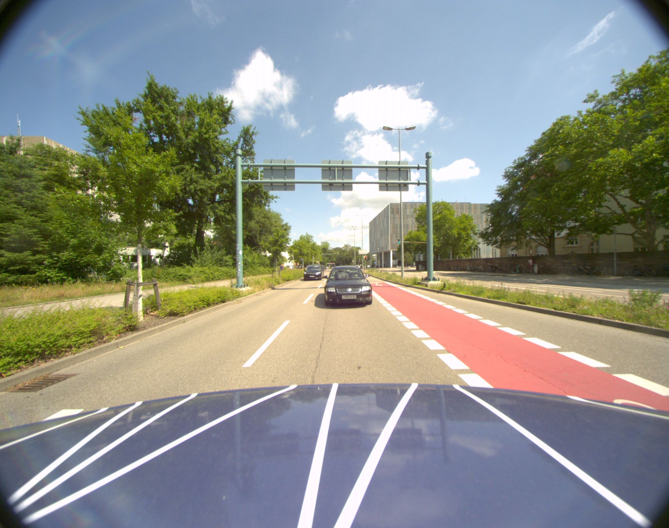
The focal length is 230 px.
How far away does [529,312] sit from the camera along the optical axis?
261 inches

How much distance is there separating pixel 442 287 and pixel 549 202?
65.5 ft

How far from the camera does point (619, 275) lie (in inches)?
867

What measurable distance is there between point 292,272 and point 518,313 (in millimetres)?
20204

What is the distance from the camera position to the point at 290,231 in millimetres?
40858

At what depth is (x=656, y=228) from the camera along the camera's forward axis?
22.3 metres

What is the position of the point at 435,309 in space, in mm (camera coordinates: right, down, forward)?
(3357, 1447, 7938)

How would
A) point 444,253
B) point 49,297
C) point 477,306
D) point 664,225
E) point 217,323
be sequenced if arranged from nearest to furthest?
point 217,323, point 477,306, point 49,297, point 664,225, point 444,253

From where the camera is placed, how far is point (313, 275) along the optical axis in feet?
75.9

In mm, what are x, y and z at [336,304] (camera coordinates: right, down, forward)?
(8, 1265, 7948)

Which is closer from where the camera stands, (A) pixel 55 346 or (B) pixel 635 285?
(A) pixel 55 346

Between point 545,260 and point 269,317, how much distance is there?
3455 cm

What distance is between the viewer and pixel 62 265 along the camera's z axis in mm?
12623

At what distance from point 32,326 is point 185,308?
308 centimetres

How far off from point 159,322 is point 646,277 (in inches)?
1327

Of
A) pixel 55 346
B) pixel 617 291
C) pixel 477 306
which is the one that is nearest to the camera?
pixel 55 346

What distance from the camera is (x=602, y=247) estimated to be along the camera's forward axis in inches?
1152

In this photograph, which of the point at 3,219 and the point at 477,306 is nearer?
the point at 477,306

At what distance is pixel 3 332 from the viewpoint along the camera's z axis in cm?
403

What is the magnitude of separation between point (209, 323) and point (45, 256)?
1296 cm

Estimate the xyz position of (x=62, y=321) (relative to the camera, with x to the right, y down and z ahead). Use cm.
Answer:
(-554, 110, 477)

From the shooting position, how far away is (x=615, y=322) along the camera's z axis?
5.04 metres

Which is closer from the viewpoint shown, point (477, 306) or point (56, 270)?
point (477, 306)
